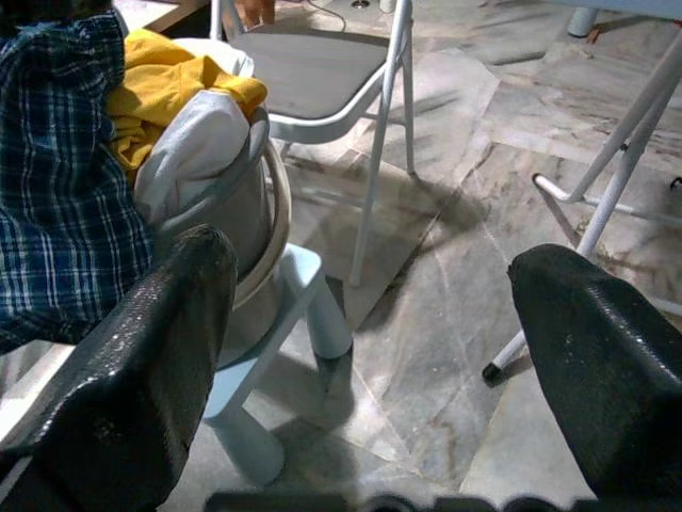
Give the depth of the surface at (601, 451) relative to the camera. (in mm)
70
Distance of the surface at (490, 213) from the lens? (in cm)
107.9
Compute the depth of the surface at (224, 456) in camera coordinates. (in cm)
80.5
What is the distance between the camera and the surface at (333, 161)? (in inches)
49.6
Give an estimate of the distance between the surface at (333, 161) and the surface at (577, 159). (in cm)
67.4
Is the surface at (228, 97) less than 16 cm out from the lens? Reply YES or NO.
NO
